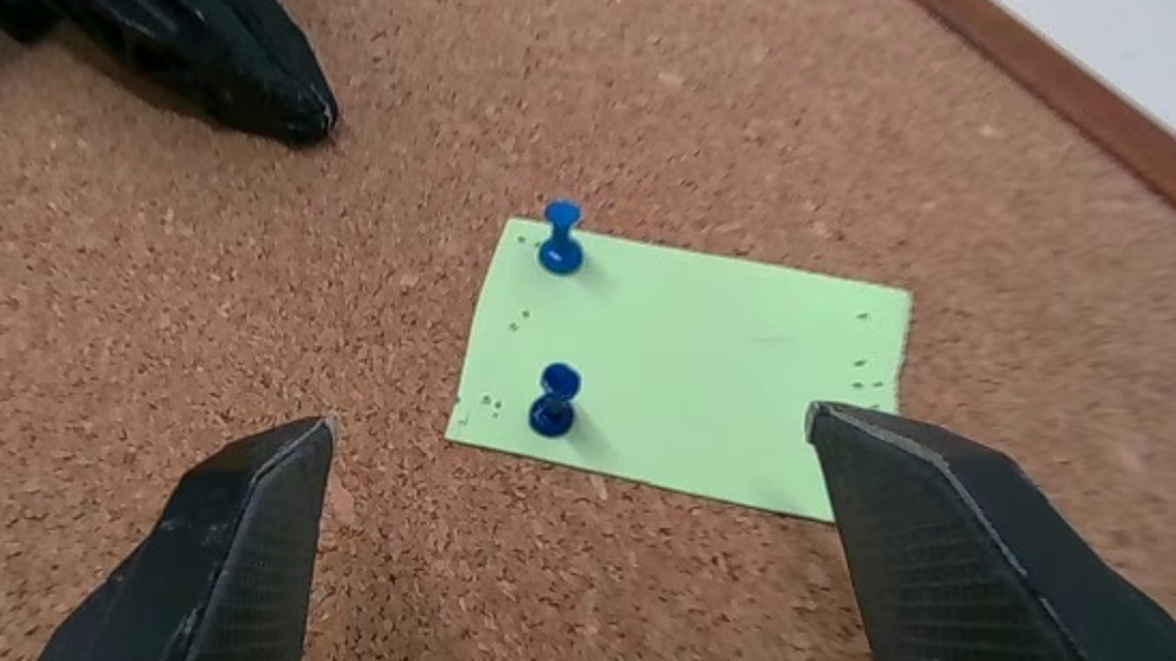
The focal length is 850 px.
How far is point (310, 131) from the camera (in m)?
0.177
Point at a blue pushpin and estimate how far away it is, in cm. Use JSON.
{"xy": [550, 415], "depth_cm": 14.3}
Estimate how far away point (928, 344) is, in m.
0.158
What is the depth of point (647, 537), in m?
0.134
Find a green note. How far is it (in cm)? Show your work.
Position in the image: (702, 355)
Edge pixels: (474, 327), (892, 411)
Span in pixels = √((892 - 474)² + (411 - 327)²) = 426 px
Physical span ≈ 7.6 cm
Distance = focal length · physical span / span in pixels = 850 · 7.6 / 426 = 15.2 cm
